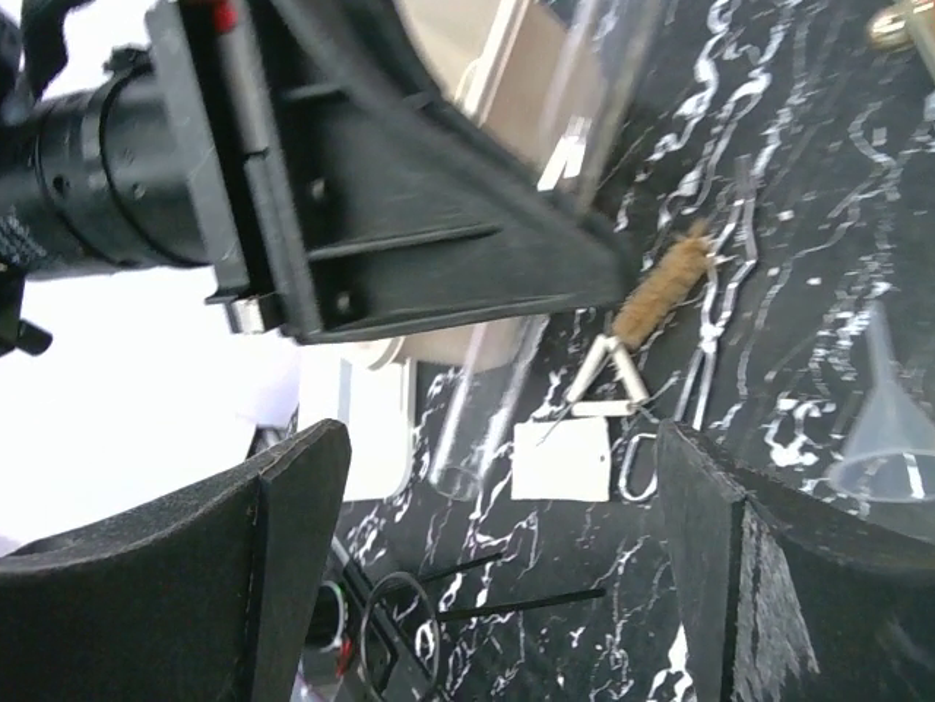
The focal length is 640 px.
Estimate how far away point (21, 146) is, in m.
0.178
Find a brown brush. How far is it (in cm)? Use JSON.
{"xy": [665, 285], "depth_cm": 42.5}
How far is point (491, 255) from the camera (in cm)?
16.5
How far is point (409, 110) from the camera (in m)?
0.151
